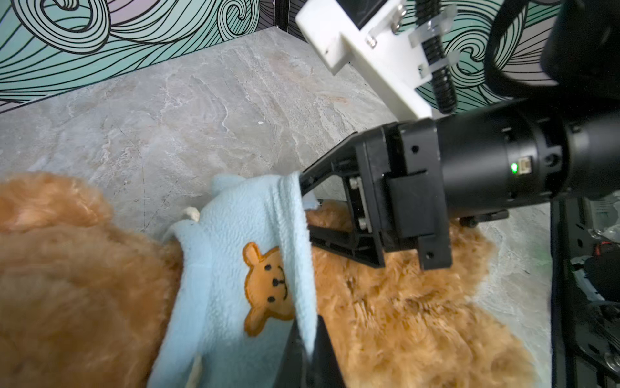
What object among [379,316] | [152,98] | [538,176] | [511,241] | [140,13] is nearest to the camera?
[538,176]

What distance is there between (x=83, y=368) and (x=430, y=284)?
17.6 cm

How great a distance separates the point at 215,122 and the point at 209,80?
0.12m

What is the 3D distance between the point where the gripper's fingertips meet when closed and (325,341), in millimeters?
21

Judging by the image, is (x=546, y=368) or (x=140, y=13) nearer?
(x=546, y=368)

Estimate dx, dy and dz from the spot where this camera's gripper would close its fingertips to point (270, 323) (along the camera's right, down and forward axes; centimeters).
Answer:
(-1.5, 0.0, 0.2)

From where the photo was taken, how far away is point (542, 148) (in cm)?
9.9

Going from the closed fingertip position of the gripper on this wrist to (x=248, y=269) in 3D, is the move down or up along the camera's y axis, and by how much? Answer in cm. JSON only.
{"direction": "up", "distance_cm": 1.9}

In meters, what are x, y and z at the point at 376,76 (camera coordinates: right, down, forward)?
(0.040, -0.064, 0.121)

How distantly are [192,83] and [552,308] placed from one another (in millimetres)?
619

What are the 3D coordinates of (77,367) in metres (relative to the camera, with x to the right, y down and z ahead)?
(-0.083, 0.057, 0.079)

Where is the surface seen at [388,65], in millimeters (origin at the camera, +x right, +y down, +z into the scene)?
(47, -71, 122)

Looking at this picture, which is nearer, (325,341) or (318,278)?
(325,341)

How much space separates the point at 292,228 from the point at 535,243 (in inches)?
15.62

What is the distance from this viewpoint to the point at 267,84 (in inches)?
17.35

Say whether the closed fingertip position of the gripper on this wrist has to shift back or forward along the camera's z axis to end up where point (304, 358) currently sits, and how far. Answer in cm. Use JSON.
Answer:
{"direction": "back", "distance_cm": 2.6}

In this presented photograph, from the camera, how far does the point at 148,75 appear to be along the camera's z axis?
400 millimetres

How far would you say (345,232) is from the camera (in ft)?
0.44

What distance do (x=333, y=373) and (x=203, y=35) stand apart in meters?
0.66

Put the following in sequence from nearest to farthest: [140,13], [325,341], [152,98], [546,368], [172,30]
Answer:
[325,341] → [546,368] → [152,98] → [140,13] → [172,30]

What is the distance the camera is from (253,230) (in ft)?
0.36

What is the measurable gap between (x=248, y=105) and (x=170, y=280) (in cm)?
34.9

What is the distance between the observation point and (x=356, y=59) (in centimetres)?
12.5

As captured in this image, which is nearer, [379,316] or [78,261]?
[78,261]

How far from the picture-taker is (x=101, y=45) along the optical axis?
385 millimetres

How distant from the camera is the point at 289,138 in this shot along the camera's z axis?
14.13 inches

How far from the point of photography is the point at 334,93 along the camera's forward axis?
0.46m
